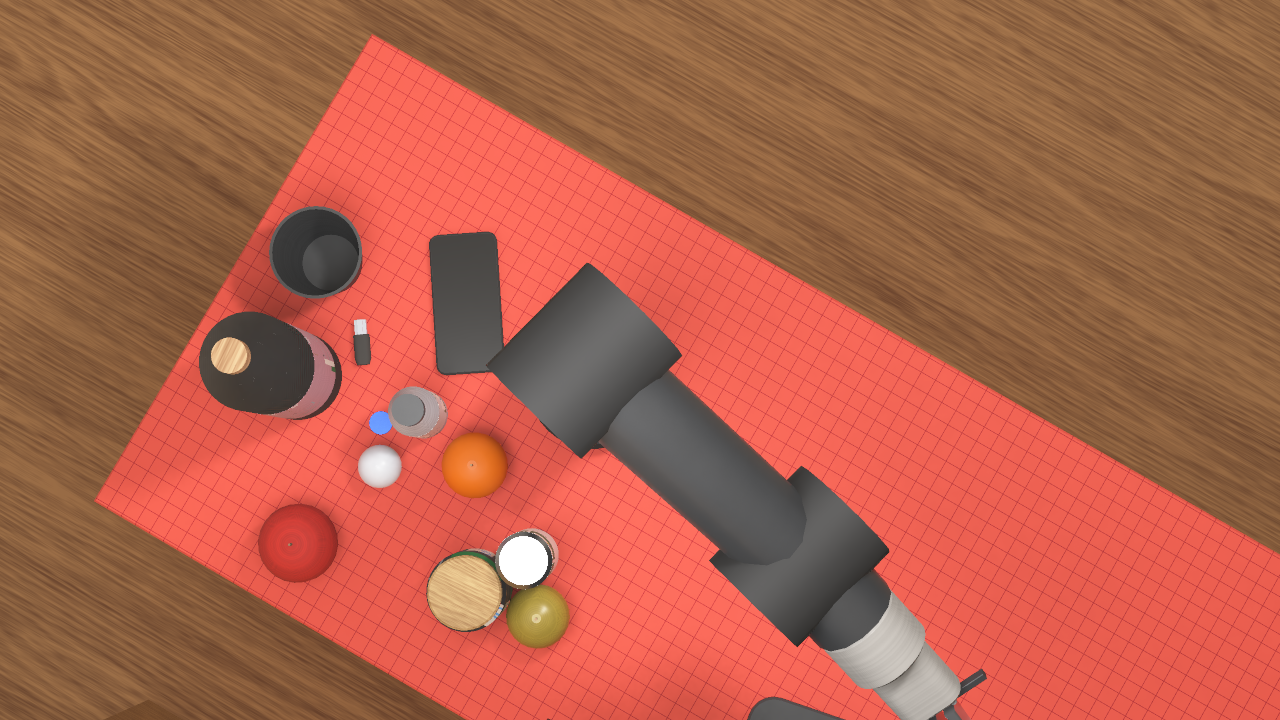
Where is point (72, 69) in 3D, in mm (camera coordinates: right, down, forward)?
(-863, -442, 2829)

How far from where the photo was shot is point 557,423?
4.210ft

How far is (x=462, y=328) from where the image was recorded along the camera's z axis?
1.86 m

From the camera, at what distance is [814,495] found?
1408 mm

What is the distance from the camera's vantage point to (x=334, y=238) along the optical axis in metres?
1.87

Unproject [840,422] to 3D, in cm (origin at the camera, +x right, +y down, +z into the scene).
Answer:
(20.0, 6.2, 185.8)

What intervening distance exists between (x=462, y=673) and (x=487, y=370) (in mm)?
301

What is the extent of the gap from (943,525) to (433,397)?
1.711 ft

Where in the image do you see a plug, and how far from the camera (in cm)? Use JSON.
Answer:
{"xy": [361, 343], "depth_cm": 185.2}

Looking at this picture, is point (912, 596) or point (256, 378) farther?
point (912, 596)

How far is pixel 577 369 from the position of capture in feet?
4.20

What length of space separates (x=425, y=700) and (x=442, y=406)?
106.3 centimetres

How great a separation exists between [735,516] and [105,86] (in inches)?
70.24

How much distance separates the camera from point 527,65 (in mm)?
2828

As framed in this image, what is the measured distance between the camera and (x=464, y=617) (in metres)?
1.74

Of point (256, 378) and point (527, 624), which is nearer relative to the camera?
point (256, 378)

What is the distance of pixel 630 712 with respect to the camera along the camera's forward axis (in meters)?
1.84

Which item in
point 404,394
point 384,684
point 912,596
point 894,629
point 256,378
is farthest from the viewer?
point 384,684
